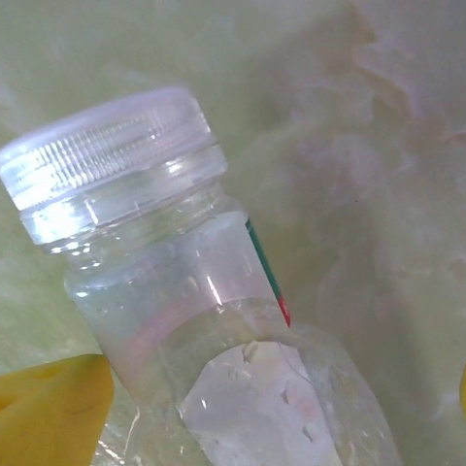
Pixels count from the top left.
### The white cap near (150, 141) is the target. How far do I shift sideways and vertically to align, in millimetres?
left: 24 and up: 54

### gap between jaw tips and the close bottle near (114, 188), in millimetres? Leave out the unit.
56

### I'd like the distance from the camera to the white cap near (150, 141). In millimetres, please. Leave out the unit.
67

